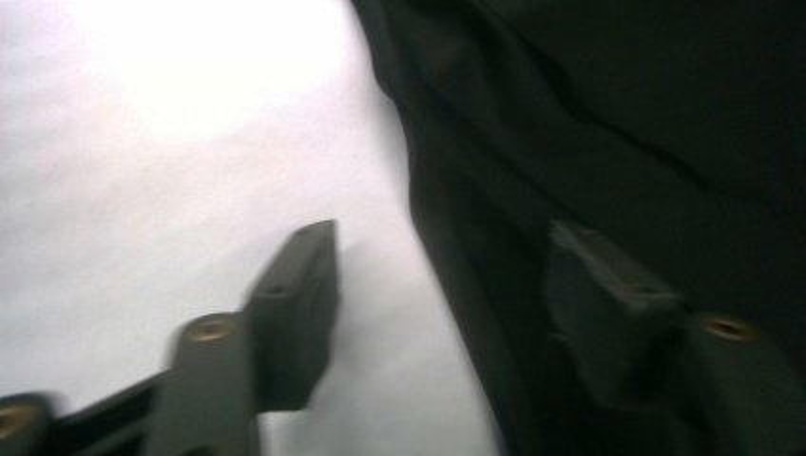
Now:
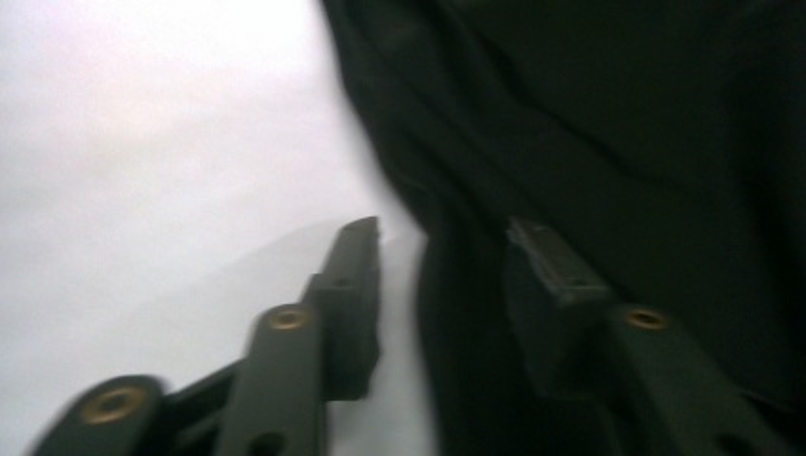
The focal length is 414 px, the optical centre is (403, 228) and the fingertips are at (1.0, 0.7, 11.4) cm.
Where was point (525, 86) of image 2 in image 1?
[581, 99]
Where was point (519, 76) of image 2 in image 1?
[574, 89]
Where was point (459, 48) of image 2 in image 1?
[507, 65]
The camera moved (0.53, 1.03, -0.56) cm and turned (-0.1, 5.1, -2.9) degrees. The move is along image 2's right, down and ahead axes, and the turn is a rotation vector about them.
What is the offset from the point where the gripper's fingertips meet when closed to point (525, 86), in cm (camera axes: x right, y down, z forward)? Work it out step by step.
Match in image 1: (581, 99)
Lens distortion: small
Corrected for the turn = (581, 99) rotated by (0.1, -5.1, 2.9) degrees = (545, 111)
Disparity in y = 111 − 86 = 25 px
Pixels from centre = 111 − 228 = -117 px
Depth = (focal length × move down − pixels from centre × move ahead) / disparity = (414 × 1.03 − (-117) × (-0.56)) / 25 = (426.42 − 65.52) / 25 = 360.9 / 25 = 14.4 cm
Right of the camera = (x − centre x) × depth / focal length = (525 − 403) × 14.4 / 414 = 4.2 cm
Down from the camera = (y − centre y) × depth / focal length = (86 − 228) × 14.4 / 414 = -4.9 cm
From the fingertips = (right, down, depth) − fingertips = (4.2, -4.9, 14.4) − (1.0, 0.7, 11.4) = (3.2, -5.6, 3.0) cm
Between the fingers? no
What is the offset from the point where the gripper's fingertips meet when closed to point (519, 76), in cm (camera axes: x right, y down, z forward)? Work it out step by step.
Match in image 1: (574, 89)
Lens distortion: small
Corrected for the turn = (574, 89) rotated by (0.1, -5.1, 2.9) degrees = (539, 100)
Disparity in y = 100 − 76 = 24 px
Pixels from centre = 100 − 228 = -128 px
Depth = (focal length × move down − pixels from centre × move ahead) / disparity = (414 × 1.03 − (-128) × (-0.56)) / 24 = (426.42 − 71.68) / 24 = 354.74 / 24 = 14.8 cm
Right of the camera = (x − centre x) × depth / focal length = (519 − 403) × 14.8 / 414 = 4.1 cm
Down from the camera = (y − centre y) × depth / focal length = (76 − 228) × 14.8 / 414 = -5.4 cm
From the fingertips = (right, down, depth) − fingertips = (4.1, -5.4, 14.8) − (1.0, 0.7, 11.4) = (3.1, -6.1, 3.4) cm
Between the fingers? no
